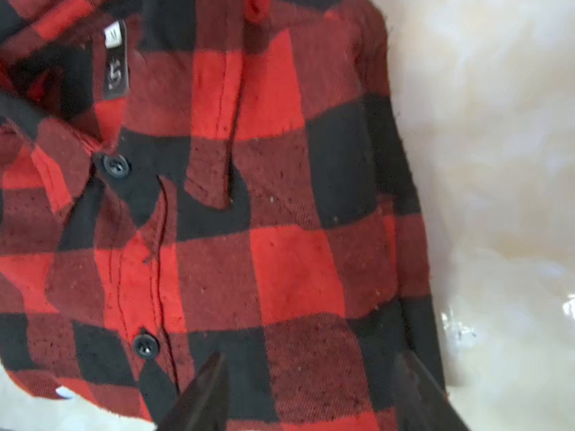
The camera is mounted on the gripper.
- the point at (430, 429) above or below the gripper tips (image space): below
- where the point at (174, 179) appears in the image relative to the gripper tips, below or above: above
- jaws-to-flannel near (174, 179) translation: left 5.9 centimeters / up 1.7 centimeters / forward 7.8 centimeters
